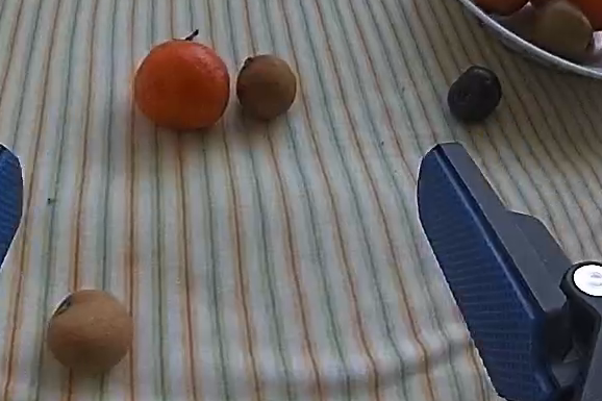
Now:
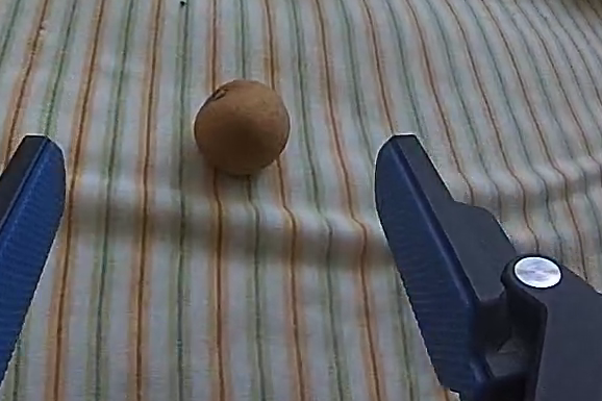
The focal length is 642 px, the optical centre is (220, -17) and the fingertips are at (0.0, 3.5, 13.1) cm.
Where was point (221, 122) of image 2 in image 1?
[63, 336]
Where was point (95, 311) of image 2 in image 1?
out of view
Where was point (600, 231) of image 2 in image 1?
[461, 400]
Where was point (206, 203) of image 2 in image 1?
[59, 400]
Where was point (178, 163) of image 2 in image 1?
[38, 360]
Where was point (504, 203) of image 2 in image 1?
[353, 386]
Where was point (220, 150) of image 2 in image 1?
[67, 356]
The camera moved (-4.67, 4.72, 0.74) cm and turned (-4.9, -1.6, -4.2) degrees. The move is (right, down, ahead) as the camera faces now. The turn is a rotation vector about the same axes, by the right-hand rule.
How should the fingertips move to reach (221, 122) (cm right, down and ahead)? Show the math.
In image 1: (63, 336)
Lens distortion: too large to triangulate
Depth ≈ 15.8 cm
Right of the camera = (x - centre x) · depth / focal length = (221 - 220) · 15.8 / 642 = 0.0 cm
Down from the camera = (y - centre y) · depth / focal length = (122 - (-17)) · 15.8 / 642 = 3.4 cm
Offset = (right, down, depth) - fingertips = (0.0, 3.4, 15.8) - (0.0, 3.5, 13.1) = (0.0, -0.1, 2.7) cm
Would the fingertips close on that exact spot? no
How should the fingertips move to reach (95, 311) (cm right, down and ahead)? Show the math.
In image 1: out of view, so can't triangulate
Depth ≈ 13.2 cm
Right of the camera ≈ -2.9 cm
Down from the camera ≈ 7.6 cm
Offset = (right, down, depth) - fingertips = (-2.9, 7.6, 13.2) - (0.0, 3.5, 13.1) = (-2.9, 4.1, 0.1) cm
Would the fingertips close on that exact spot? no
